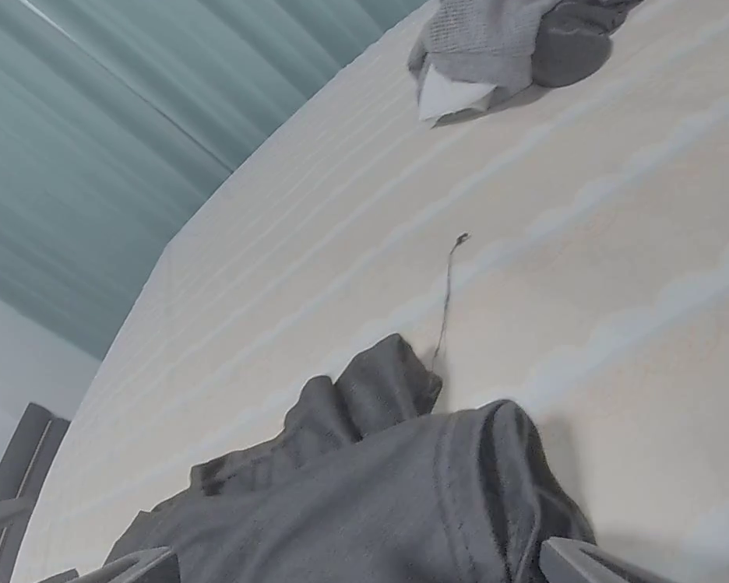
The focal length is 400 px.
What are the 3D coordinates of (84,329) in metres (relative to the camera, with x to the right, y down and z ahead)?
(-1.658, 0.181, 2.074)

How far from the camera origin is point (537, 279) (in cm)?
17.5

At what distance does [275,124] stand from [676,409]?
1602mm

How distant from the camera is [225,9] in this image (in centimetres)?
121.6

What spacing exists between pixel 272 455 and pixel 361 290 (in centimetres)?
12.2

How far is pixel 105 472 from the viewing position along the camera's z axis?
0.439 meters

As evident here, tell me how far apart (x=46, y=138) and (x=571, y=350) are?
6.652ft

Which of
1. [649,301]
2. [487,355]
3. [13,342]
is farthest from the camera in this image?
[13,342]

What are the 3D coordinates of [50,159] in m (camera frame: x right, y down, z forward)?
(-1.358, -0.623, 1.462)

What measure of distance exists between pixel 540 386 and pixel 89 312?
96.59 inches

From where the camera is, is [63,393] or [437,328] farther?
[63,393]

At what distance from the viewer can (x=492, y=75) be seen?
10.38 inches

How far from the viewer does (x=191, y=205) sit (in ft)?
5.470

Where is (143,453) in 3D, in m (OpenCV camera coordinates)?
(-0.241, 0.170, 0.377)

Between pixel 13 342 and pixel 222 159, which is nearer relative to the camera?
pixel 222 159

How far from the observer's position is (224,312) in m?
0.446

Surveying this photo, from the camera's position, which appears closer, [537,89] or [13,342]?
[537,89]

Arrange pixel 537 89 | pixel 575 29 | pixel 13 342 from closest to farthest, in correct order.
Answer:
pixel 575 29 < pixel 537 89 < pixel 13 342

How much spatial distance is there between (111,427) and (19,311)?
2.197 m

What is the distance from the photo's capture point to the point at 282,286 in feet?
1.225

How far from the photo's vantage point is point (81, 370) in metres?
2.115

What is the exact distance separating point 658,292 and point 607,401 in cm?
4.7

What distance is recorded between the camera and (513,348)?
161 millimetres
